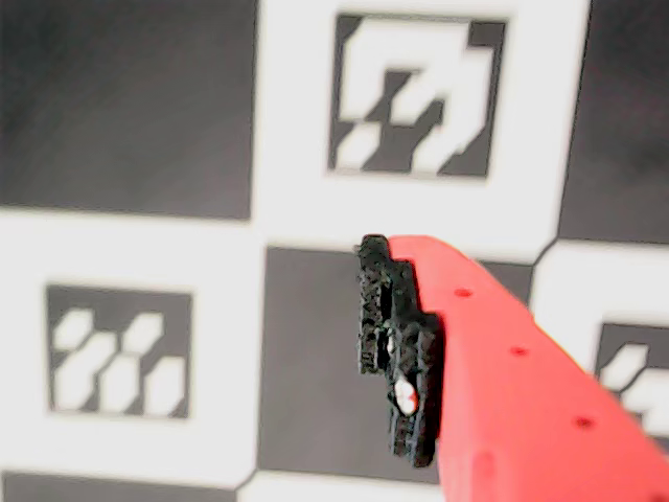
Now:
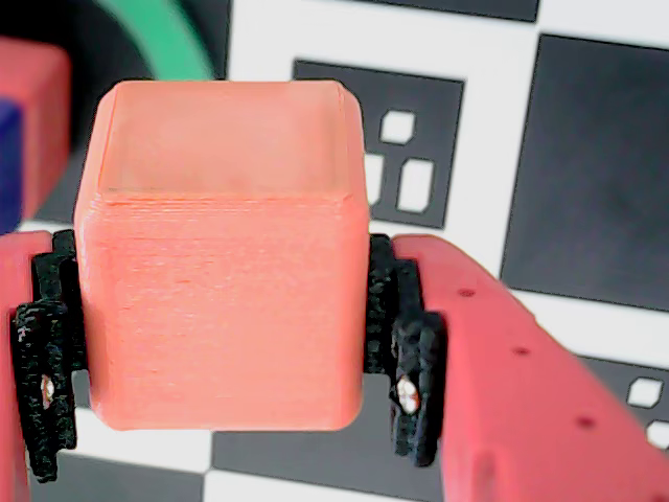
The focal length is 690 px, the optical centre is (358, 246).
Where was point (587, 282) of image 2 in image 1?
[369, 437]
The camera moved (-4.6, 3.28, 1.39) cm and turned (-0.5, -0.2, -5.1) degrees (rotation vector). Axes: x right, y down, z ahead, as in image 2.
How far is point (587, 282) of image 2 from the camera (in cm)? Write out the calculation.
Same point in image 1: (369, 437)
Lens distortion: small
Without the rotation = (369, 437) rotated by (0.5, 0.2, 5.1) degrees = (355, 431)
Disparity in x = 355 − 587 = -232 px
Pixels from centre = 355 − 358 = -3 px
Depth = (focal length × move right − pixels from centre × move ahead) ÷ disparity = (690 × (-4.6) − (-3) × 1.39) ÷ (-232) = (-3174 − (-4.17)) ÷ (-232) = -3169.83 ÷ (-232) = 13.7 cm
